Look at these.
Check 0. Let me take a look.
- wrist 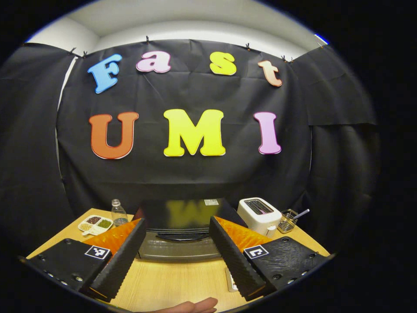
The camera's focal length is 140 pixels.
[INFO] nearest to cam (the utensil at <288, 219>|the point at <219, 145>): The utensil at <288, 219>
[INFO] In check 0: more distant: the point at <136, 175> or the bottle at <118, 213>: The point at <136, 175>
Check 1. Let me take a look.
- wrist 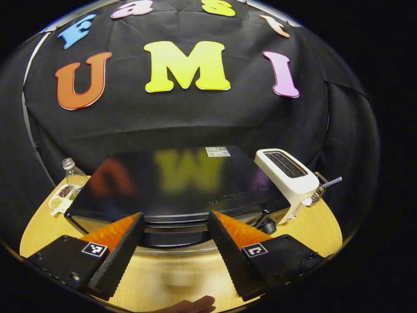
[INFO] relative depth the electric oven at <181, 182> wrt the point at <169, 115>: -0.306 m
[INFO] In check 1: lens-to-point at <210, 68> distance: 0.449 m
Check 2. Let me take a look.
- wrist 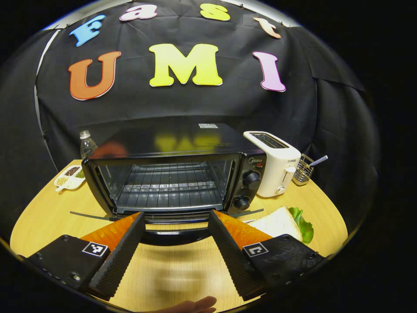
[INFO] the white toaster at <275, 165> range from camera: 0.309 m
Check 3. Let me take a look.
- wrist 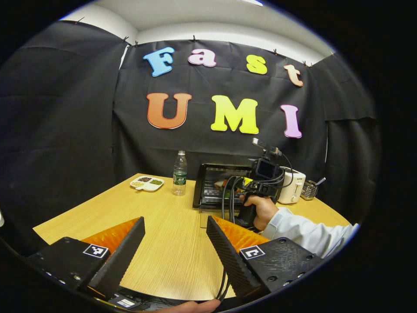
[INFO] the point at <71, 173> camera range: 0.484 m
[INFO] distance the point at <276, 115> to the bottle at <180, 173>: 0.822 m
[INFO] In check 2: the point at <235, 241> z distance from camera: 0.088 m
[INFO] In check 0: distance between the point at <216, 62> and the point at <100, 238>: 1.032 m
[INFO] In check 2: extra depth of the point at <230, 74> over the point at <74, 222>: 0.375 m
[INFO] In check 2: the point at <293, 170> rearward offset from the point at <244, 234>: 0.215 m
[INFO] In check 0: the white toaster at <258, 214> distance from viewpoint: 0.420 m
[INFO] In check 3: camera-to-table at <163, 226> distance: 0.334 m
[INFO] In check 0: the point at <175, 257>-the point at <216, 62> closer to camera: The point at <175, 257>
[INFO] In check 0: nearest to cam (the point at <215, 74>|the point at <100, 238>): The point at <100, 238>
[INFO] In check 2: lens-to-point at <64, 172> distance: 0.321 m
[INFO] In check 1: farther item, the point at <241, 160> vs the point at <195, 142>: The point at <195, 142>
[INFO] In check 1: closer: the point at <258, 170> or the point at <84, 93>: The point at <258, 170>
